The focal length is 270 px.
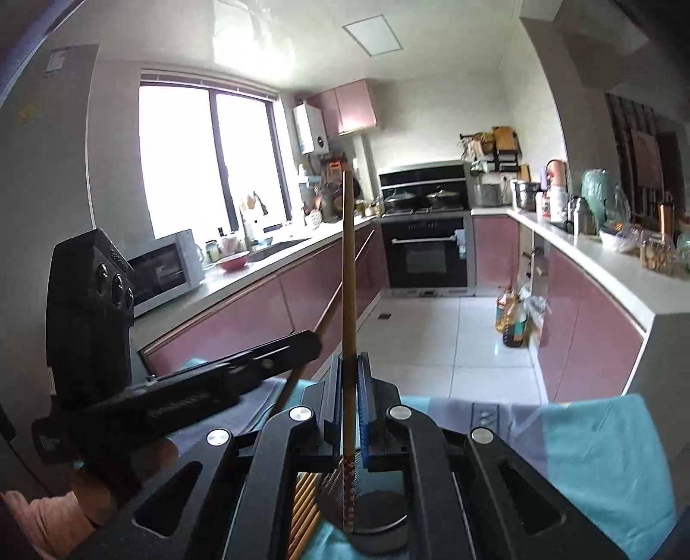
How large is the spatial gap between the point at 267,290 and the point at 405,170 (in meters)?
2.009

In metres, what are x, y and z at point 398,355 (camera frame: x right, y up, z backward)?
(0.337, -0.371, -1.671)

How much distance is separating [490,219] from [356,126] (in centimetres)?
156.3

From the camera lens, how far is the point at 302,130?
7.072 ft

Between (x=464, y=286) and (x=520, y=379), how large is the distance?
3.863 feet

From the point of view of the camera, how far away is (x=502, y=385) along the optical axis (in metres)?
1.192

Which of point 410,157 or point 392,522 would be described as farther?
point 410,157

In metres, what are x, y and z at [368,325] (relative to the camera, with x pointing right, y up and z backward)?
(0.181, -0.216, -2.142)

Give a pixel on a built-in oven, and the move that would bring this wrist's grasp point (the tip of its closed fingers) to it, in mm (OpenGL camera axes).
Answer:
(427, 254), offset (712, 421, -2115)

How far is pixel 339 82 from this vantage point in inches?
79.44

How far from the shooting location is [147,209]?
103.2 cm

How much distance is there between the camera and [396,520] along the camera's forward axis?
0.638 feet

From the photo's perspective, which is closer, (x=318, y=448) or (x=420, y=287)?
(x=318, y=448)

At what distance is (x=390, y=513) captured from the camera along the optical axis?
0.670ft

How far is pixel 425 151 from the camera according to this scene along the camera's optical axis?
7.592ft

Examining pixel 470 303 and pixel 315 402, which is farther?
pixel 470 303

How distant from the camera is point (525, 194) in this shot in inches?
58.14

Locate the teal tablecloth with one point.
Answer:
(604, 457)

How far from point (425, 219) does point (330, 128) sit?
139.3 centimetres
